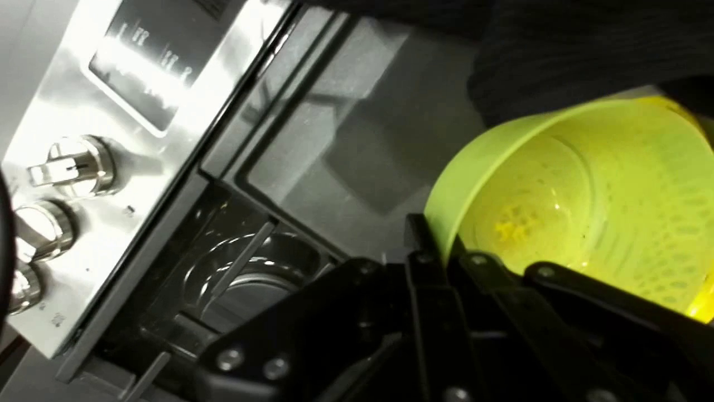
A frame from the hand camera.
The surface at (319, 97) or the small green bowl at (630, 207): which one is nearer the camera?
The small green bowl at (630, 207).
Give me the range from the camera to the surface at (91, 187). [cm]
Roughly 31.8 centimetres.
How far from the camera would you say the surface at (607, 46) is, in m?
Roughly 0.165 metres.
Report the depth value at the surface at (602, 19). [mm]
Roughly 167 millimetres.
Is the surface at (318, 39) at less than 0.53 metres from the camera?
Yes.
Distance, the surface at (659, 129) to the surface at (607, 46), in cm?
Roughly 4.0 centimetres.
